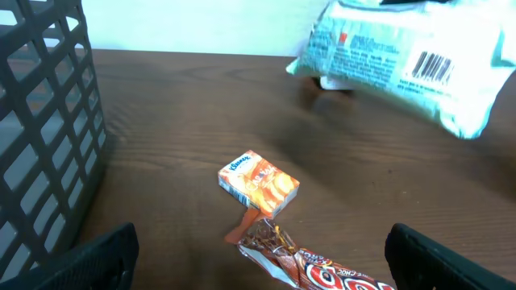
What's the gripper-frame vertical offset between the gripper's line and the barcode at pixel [434, 65] (cm)? Round it. Answer: up 5 cm
Which way to the barcode at pixel [434, 65] from the tool tip, left or right? Answer: right
Quick check: fingertips to the packet at pixel [260, 185], along the approach axis, how far (cm)? Round it. Answer: 16 cm
How far ahead of your fingertips is the barcode at pixel [434, 65], counting only the way the gripper faces (cm)? Round it. Answer: 9 cm
